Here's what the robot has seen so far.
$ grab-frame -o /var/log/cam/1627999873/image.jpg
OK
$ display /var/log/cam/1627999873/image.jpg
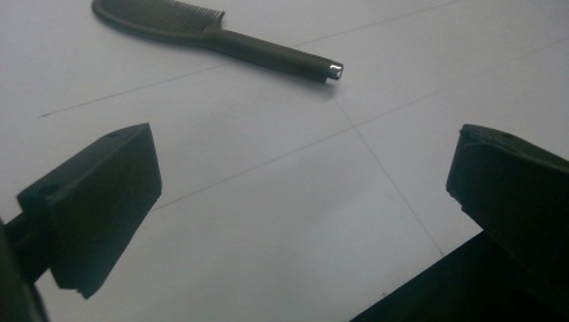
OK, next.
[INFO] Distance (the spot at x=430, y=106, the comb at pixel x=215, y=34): 18.8 centimeters.
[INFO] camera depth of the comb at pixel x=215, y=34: 23.3 centimeters.
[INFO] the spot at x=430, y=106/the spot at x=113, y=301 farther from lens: The spot at x=430, y=106.
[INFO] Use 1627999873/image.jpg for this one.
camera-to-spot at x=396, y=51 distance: 27.0 centimeters.
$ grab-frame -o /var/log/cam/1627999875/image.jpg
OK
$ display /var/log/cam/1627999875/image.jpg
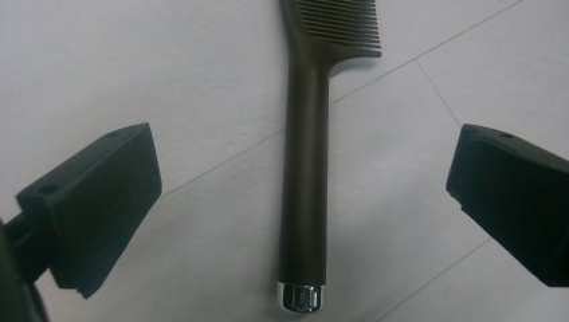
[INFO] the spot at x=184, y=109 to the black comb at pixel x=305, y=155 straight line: 6.0 centimeters.
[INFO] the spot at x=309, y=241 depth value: 11.8 centimeters.
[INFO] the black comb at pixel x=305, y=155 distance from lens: 12.6 centimeters.
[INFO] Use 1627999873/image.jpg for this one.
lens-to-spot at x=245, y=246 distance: 17.4 centimeters.
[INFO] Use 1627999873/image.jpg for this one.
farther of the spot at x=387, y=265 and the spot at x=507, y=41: The spot at x=507, y=41.
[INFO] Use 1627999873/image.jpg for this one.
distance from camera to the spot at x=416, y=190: 20.8 centimeters.
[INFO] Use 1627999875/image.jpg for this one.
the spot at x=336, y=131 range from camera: 13.9 centimeters.
